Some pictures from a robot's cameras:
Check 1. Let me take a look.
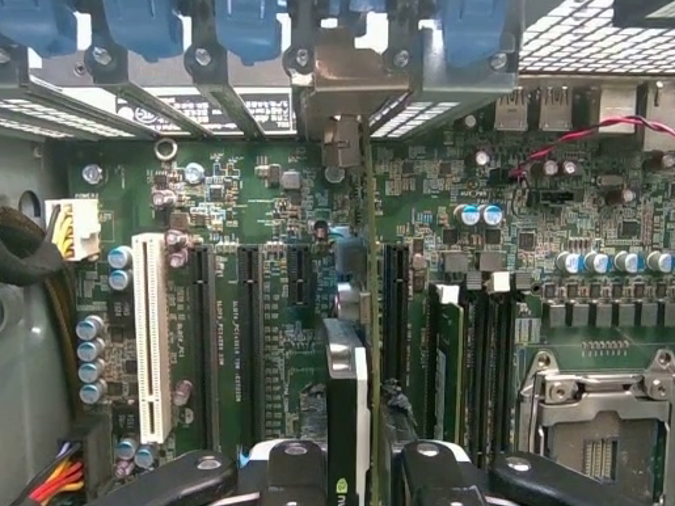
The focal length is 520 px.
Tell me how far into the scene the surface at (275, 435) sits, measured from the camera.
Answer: I'd estimate 9.0 inches.
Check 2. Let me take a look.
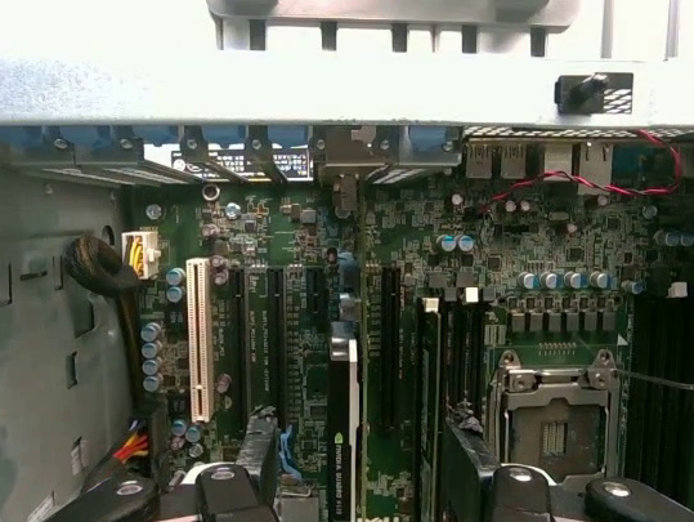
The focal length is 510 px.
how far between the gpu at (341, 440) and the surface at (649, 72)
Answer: Around 6.6 inches, point to point.
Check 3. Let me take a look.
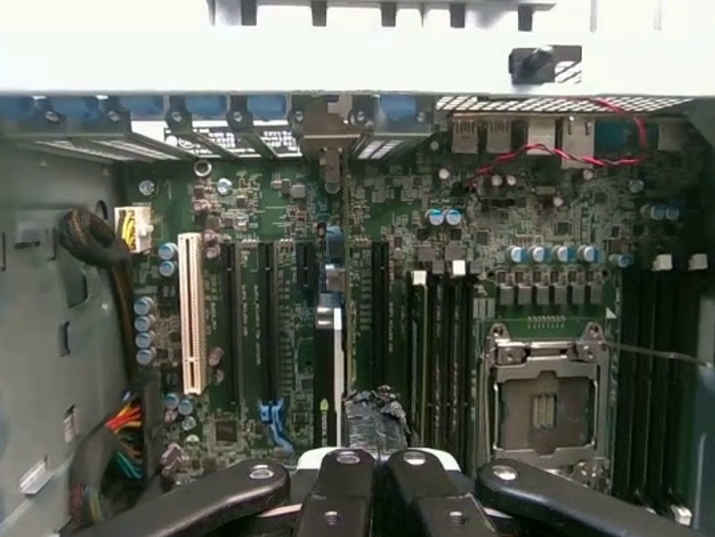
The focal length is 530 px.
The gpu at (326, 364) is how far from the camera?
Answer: I'd say 8.9 inches.
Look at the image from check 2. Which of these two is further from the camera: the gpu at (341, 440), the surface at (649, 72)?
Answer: That's the gpu at (341, 440).
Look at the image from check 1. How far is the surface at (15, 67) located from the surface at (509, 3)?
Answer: Somewhere around 4.0 inches.
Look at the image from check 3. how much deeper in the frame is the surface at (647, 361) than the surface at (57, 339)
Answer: Estimated 3.3 inches.
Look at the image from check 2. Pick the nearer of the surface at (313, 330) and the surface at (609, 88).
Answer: That would be the surface at (609, 88).
